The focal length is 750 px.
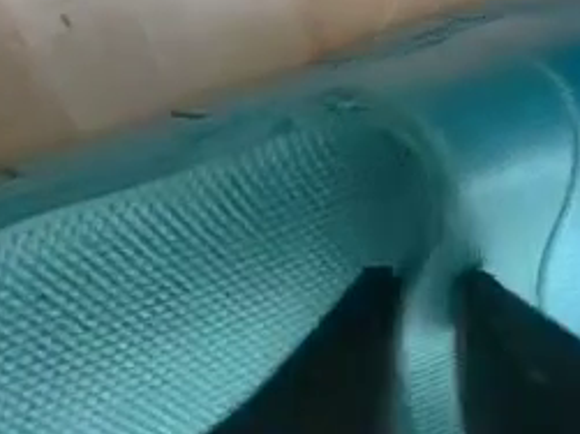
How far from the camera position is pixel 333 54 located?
12.8 centimetres

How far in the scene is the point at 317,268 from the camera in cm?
11.6

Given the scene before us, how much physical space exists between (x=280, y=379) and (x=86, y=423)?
4.3 centimetres

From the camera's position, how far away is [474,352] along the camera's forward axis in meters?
0.087

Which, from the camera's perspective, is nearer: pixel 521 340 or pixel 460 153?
pixel 521 340

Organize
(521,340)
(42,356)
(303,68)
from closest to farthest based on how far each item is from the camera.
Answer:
(521,340) → (42,356) → (303,68)

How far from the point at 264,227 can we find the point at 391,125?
0.024 metres

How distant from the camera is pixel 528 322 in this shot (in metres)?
0.083

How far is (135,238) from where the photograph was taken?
104 mm

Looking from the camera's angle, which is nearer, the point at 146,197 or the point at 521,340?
the point at 521,340

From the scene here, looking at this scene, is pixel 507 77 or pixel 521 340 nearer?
pixel 521 340

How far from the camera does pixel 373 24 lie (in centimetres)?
13.1

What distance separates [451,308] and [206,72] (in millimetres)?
51

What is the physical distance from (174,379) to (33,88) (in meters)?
0.045

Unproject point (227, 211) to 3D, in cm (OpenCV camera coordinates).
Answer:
(-0.9, -0.1, 10.8)

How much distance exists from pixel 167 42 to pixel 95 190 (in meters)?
0.025

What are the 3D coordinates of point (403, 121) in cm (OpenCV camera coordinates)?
(1.7, -1.4, 10.9)

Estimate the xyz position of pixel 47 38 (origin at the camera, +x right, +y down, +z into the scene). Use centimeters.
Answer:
(-3.2, -2.4, 10.4)

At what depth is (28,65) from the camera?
104 millimetres

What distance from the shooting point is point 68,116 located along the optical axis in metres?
0.109

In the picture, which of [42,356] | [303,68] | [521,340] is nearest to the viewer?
[521,340]

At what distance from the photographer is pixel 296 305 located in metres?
0.116

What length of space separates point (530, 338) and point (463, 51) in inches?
2.35
